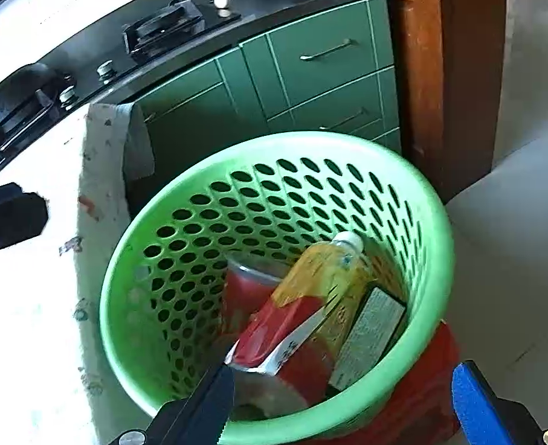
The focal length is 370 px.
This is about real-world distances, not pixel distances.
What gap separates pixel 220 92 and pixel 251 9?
0.765ft

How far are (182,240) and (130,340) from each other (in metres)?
0.125

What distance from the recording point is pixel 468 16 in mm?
751

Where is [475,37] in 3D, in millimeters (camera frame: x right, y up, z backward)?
(506, 521, -803)

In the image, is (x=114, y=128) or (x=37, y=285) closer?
(x=37, y=285)

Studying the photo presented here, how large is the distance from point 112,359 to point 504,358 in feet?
3.118

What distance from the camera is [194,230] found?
0.373 m

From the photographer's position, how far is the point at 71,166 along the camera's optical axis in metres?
0.450

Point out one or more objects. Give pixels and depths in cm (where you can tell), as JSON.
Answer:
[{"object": "red stool", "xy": [400, 432]}, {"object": "label", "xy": [367, 337], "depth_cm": 30.5}, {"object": "pouch", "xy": [306, 307], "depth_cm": 26.5}]

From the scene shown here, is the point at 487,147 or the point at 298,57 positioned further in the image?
the point at 487,147

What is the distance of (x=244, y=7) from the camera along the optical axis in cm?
82.5

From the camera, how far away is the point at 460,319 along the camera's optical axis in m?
0.911

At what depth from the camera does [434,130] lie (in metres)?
1.003

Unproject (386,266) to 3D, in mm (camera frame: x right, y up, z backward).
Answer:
(111, -43, -354)

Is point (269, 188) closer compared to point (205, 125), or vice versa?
point (269, 188)

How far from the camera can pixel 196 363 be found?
0.349 m

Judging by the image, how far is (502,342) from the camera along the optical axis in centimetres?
82.7

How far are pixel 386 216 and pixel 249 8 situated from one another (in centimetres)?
73.9
